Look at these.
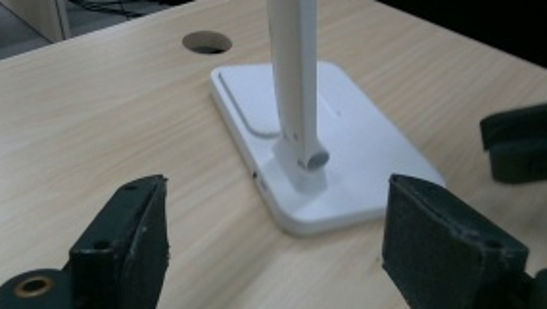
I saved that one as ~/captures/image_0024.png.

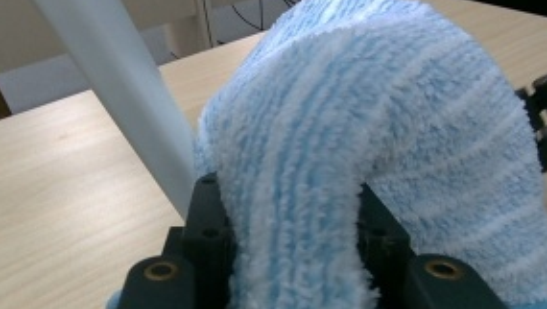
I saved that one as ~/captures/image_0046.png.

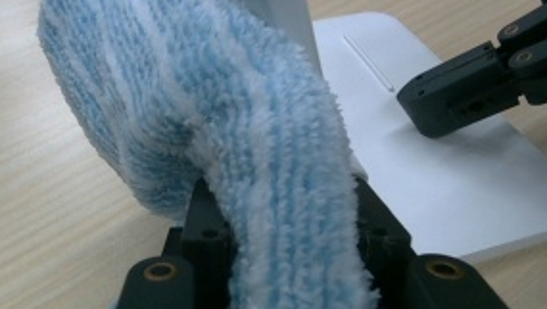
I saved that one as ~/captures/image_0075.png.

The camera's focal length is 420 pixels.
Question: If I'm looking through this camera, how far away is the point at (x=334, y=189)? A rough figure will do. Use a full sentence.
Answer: Measured from the camera, the point at (x=334, y=189) is 3 inches away.

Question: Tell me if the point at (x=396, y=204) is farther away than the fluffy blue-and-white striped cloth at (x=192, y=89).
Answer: Yes.

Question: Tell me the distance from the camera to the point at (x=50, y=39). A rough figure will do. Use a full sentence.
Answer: The image puts the point at (x=50, y=39) at a depth of 5 inches.

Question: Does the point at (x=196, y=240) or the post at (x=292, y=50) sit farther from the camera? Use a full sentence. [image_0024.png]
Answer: Of the point at (x=196, y=240) and the post at (x=292, y=50), the more remote from the camera is the point at (x=196, y=240).

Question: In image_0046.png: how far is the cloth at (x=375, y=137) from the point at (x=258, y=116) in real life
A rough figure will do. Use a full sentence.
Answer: Measured in 3D, the distance from the point at (x=258, y=116) to the cloth at (x=375, y=137) is 1 inch.

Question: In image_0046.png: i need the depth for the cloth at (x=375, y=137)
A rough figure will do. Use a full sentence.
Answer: The range from the camera to the cloth at (x=375, y=137) is 4 inches.

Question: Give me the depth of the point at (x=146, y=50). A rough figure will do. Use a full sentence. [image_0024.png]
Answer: The z-distance from the camera to the point at (x=146, y=50) is 16 inches.

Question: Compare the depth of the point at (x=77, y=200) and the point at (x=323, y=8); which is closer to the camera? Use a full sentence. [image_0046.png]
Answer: The point at (x=77, y=200) and the point at (x=323, y=8) differ in depth, and the closer of them is the point at (x=323, y=8).

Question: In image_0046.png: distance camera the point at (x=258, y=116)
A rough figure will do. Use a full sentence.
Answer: The point at (x=258, y=116) lies at roughly 3 inches from the camera.

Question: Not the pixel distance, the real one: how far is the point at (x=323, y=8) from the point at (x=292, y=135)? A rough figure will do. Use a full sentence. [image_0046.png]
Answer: The 3D distance between the point at (x=323, y=8) and the point at (x=292, y=135) comes to 2 inches.

